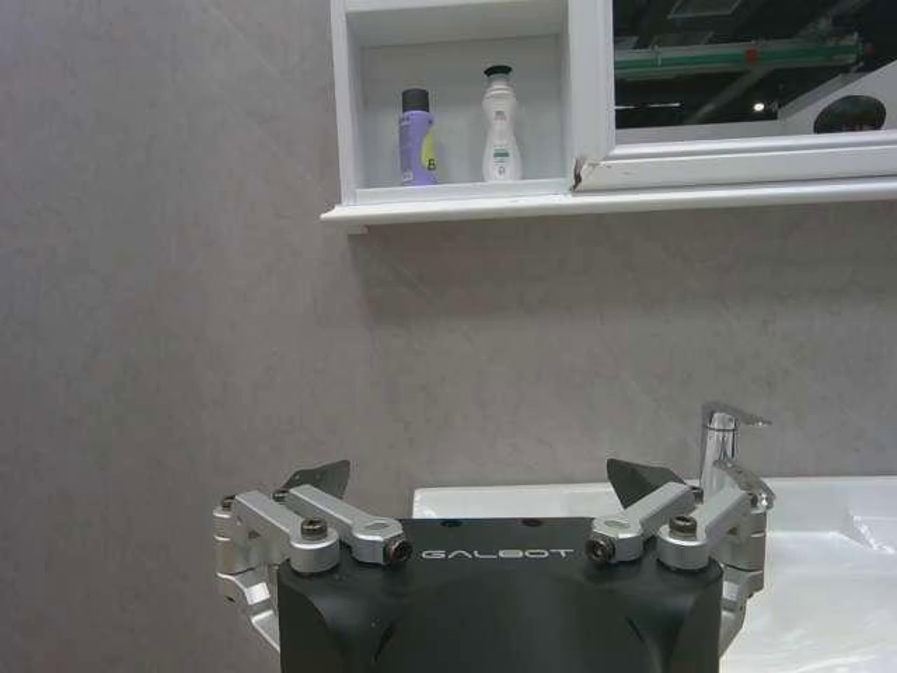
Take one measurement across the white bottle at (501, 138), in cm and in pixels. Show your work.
Physical size ≈ 14.0 cm
Edges: (501, 65), (501, 180)
Apparent size = 180 - 65 = 115 px
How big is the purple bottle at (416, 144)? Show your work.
Physical size ≈ 11.5 cm
Edges: (415, 88), (418, 184)
Apparent size = √((418 - 415)² + (184 - 88)²) = 96 px
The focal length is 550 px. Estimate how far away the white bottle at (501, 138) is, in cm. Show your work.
Distance from the camera = focal length · physical size / apparent size = 550 · 14.0 / 115 = 67.0 cm
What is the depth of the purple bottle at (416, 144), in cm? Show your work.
Distance from the camera = focal length · physical size / apparent size = 550 · 11.5 / 96 = 65.9 cm
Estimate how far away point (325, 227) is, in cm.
75.3
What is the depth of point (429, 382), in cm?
78.3
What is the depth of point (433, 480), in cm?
79.9
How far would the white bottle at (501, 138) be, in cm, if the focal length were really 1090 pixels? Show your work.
Distance from the camera = focal length · physical size / apparent size = 1090 · 14.0 / 115 = 132.7 cm
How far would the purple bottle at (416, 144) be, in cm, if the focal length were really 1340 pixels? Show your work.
Distance from the camera = focal length · physical size / apparent size = 1340 · 11.5 / 96 = 160.5 cm
